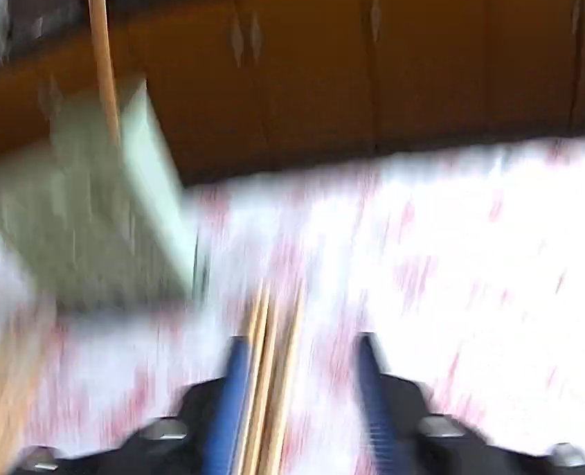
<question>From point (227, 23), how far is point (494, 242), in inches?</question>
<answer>46.4 inches</answer>
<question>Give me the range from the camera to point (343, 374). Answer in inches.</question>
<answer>9.5 inches</answer>
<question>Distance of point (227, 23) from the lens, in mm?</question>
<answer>1203 millimeters</answer>
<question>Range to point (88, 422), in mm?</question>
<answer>238 millimeters</answer>
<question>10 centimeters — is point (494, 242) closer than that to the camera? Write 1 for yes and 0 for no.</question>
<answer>0</answer>
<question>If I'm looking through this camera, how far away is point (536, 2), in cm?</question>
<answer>109.2 centimeters</answer>
